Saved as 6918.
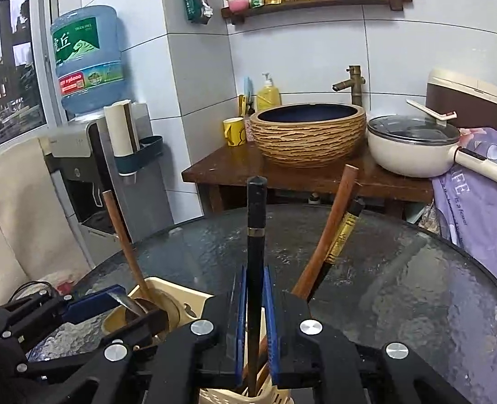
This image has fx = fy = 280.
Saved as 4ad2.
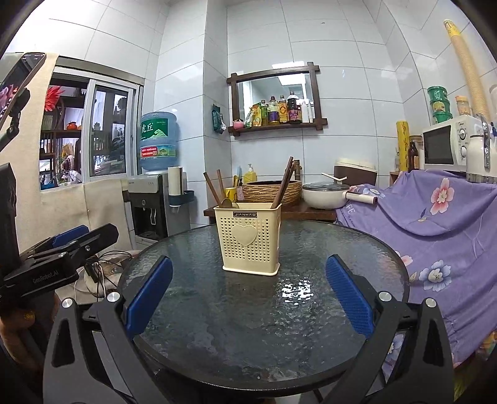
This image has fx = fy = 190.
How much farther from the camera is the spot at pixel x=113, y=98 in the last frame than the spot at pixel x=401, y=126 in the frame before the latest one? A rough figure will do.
32 cm

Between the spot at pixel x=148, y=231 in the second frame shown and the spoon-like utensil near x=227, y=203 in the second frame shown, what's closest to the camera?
the spoon-like utensil near x=227, y=203 in the second frame shown

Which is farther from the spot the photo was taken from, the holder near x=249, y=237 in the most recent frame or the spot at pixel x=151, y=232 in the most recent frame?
the spot at pixel x=151, y=232 in the most recent frame

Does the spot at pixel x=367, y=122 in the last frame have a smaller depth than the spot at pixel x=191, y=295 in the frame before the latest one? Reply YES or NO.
NO

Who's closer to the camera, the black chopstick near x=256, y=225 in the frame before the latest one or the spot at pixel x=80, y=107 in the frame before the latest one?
the black chopstick near x=256, y=225 in the frame before the latest one

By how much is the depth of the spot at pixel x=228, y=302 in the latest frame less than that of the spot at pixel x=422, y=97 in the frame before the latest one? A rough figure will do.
57 cm

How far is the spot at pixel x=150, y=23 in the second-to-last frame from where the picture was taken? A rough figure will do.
approximately 80 cm

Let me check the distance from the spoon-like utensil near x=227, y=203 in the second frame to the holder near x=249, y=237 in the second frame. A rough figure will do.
approximately 10 cm

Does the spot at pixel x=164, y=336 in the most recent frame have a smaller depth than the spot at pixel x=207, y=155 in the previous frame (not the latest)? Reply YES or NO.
YES

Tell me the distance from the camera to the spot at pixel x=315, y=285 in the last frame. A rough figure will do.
approximately 36 cm

